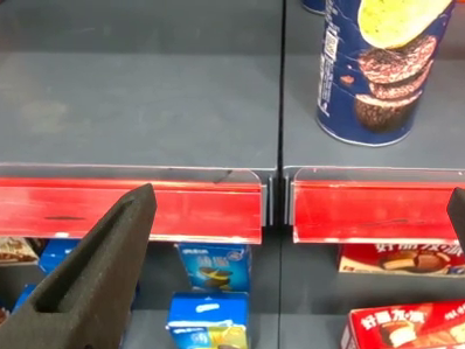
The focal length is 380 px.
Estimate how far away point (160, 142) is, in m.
0.25
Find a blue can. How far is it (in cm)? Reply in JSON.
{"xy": [384, 34], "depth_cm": 19.3}
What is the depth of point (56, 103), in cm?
27.9
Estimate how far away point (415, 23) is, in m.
0.19
